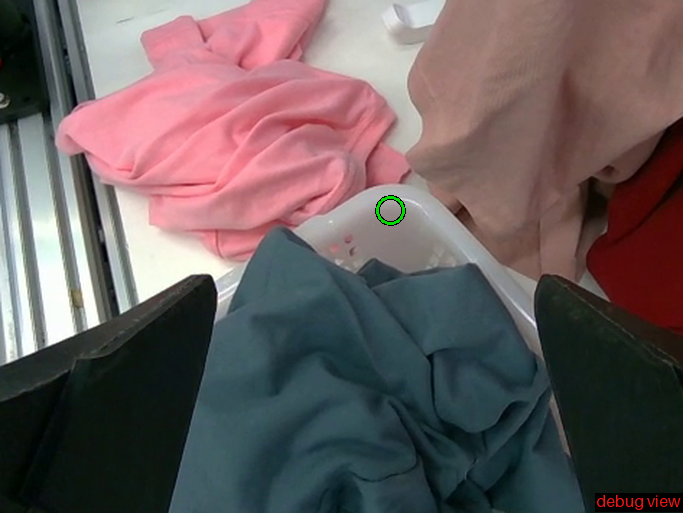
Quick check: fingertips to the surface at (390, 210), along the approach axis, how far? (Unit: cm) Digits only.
14.2

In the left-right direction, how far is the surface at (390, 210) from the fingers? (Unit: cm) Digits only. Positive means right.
0.9

